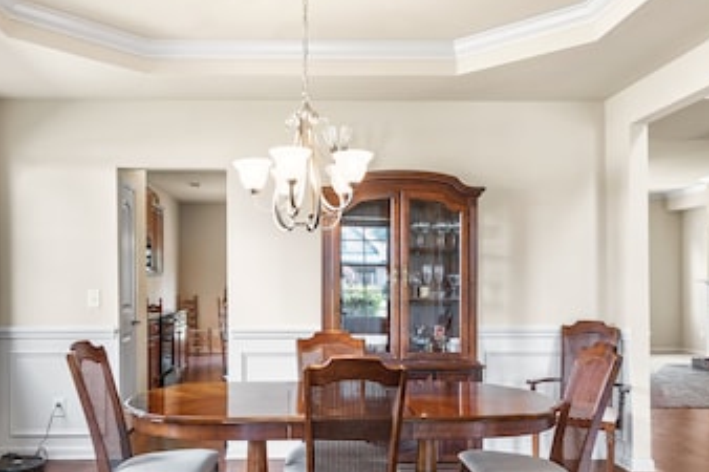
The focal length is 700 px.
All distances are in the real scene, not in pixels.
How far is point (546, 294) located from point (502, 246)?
0.46 meters

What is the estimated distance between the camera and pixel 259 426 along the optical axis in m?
2.54

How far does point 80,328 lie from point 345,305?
187 centimetres

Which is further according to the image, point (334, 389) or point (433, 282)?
point (433, 282)

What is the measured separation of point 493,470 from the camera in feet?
9.12

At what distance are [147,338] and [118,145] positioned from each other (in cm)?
263

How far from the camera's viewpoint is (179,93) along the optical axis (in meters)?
4.72

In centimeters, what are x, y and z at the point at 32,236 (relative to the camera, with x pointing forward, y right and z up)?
(476, -226, 0)

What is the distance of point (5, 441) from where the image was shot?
4595 mm

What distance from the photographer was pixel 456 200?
4.66 meters

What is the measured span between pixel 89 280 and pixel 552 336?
3297 mm

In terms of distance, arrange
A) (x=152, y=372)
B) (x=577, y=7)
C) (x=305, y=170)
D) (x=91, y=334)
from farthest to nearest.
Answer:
1. (x=152, y=372)
2. (x=91, y=334)
3. (x=577, y=7)
4. (x=305, y=170)

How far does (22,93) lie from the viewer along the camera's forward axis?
15.3 feet

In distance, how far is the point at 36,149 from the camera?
4.81 metres

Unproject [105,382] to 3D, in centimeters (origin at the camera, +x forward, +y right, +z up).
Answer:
(273, -102, -60)

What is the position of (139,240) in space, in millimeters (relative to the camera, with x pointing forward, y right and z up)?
(5984, -1879, -45)

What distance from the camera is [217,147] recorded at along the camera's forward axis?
4.91 meters

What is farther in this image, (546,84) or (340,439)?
(546,84)

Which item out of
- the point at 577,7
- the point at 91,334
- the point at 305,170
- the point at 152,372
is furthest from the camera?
the point at 152,372

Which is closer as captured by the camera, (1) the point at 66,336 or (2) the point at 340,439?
(2) the point at 340,439

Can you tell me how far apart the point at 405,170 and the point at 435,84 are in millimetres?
567

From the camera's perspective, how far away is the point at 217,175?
28.2 feet

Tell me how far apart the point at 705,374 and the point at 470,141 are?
6369 mm
